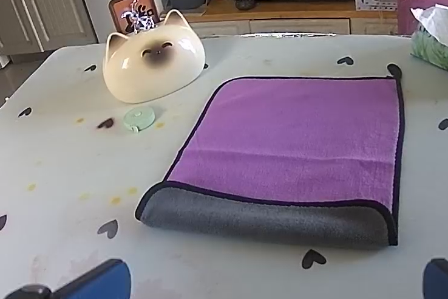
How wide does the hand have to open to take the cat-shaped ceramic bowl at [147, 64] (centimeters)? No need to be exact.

11 cm

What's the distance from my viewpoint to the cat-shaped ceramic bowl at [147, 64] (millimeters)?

685 mm

